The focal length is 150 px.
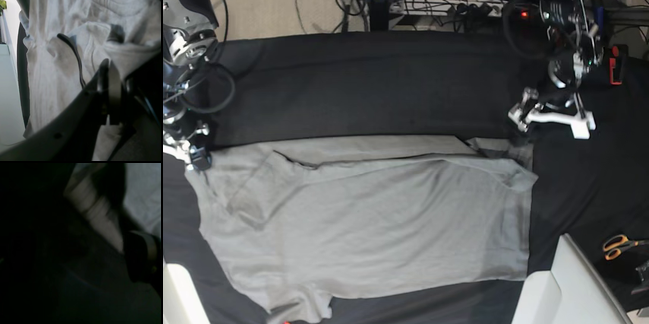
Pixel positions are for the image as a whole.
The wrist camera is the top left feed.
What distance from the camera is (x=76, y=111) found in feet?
0.240

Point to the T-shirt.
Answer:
(52, 65)

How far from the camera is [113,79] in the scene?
0.092m

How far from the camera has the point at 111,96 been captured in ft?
0.295

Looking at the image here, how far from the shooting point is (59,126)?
0.065m

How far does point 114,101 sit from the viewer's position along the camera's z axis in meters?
0.089

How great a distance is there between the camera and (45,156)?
0.172 feet

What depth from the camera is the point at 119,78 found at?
0.300 feet

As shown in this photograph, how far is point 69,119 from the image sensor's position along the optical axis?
69mm
